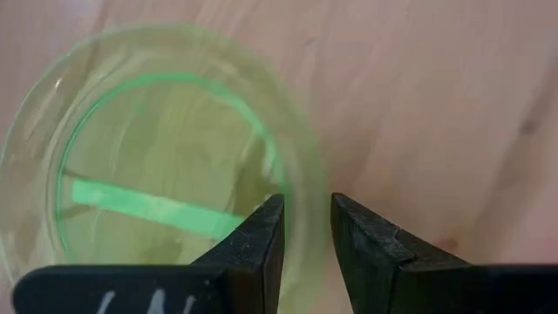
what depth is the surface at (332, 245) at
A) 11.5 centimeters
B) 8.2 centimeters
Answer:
A
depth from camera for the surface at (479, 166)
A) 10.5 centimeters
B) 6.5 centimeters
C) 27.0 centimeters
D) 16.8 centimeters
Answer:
A
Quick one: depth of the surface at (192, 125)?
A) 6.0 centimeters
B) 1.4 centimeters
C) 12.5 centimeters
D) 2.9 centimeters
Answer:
C
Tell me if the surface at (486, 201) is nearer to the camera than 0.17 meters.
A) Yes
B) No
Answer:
A
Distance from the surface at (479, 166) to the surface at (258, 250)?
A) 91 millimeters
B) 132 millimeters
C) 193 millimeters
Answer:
A
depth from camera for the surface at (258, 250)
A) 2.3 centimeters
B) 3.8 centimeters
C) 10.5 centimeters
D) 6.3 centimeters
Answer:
D
